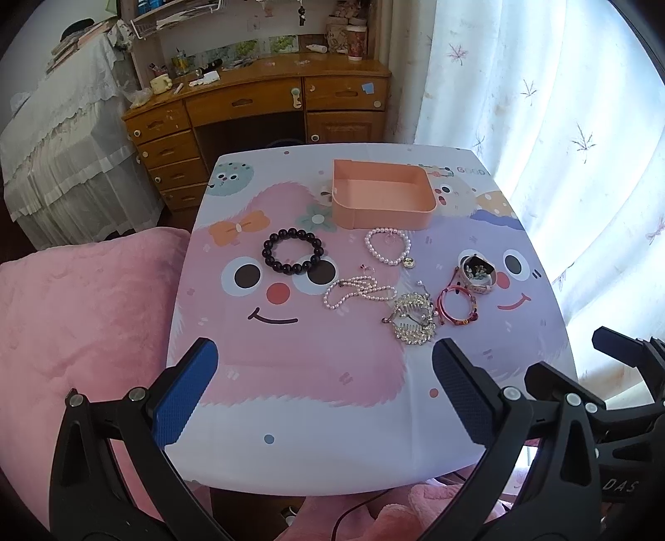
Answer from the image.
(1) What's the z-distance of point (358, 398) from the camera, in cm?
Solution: 27.8
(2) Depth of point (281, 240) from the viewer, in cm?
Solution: 40.7
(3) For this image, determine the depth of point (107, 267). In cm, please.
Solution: 52.3
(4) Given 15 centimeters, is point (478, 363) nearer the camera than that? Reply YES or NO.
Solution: NO
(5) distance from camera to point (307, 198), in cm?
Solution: 45.8
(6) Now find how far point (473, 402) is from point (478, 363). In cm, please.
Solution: 28.8
